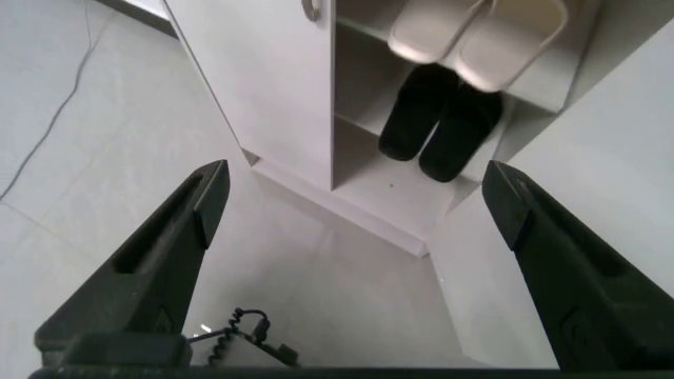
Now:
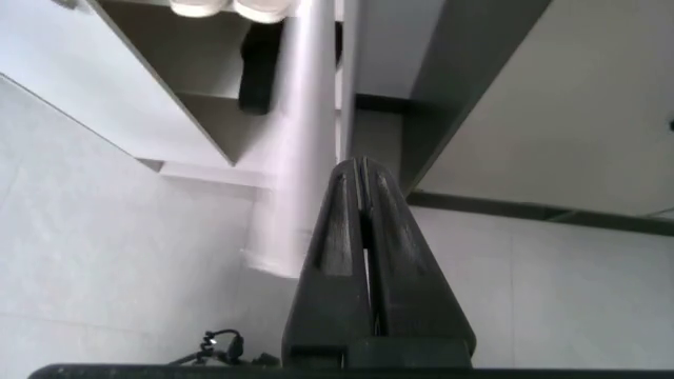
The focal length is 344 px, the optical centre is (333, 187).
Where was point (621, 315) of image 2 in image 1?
out of view
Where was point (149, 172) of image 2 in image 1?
[245, 163]
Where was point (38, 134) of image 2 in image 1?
[160, 93]
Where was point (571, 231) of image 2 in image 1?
out of view
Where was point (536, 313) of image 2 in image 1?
out of view
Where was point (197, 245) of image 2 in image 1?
[262, 250]
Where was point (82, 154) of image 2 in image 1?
[190, 125]
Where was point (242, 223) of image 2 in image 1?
[312, 245]
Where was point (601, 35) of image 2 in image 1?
out of view
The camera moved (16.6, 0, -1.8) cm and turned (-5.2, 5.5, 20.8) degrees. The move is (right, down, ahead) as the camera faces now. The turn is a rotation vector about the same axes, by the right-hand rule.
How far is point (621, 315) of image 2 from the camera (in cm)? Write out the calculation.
Match in image 1: out of view, so can't triangulate
Depth ~ 97.0 cm
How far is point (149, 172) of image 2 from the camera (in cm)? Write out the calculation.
Match in image 1: (245, 163)
Lens distortion: small
Corrected for the turn = (245, 163) rotated by (5.2, -5.5, -20.8) degrees = (200, 171)
Shift in x = 200 - 149 = 51 px
Pixels from centre = 200 - 333 = -133 px
Depth = (focal length * move right - pixels from centre * move ahead) / shift = (344 * 16.6 - (-133) * (-1.8)) / 51 = (5710.4 - 239.4) / 51 = 5471 / 51 = 107.3 cm
